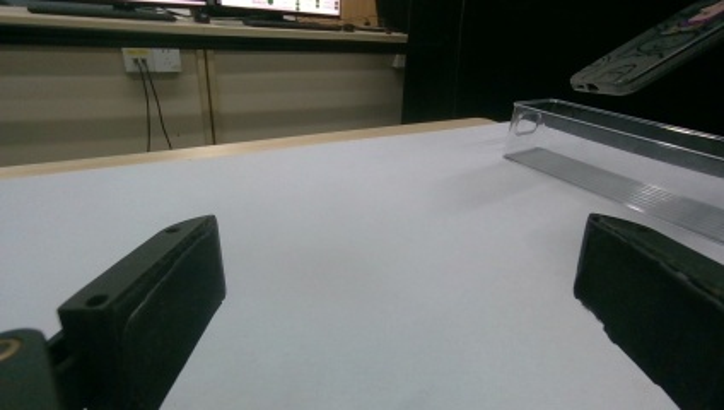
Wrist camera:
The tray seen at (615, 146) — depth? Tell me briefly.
The tray seen at (615, 146) is at a depth of 38.8 centimetres.
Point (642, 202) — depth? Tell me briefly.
Point (642, 202) is at a depth of 38.1 centimetres.
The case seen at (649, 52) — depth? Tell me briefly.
The case seen at (649, 52) is at a depth of 27.6 centimetres.
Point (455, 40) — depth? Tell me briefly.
Point (455, 40) is at a depth of 149.5 centimetres.
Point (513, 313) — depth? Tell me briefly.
Point (513, 313) is at a depth of 23.6 centimetres.
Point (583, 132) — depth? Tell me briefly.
Point (583, 132) is at a depth of 41.3 centimetres.
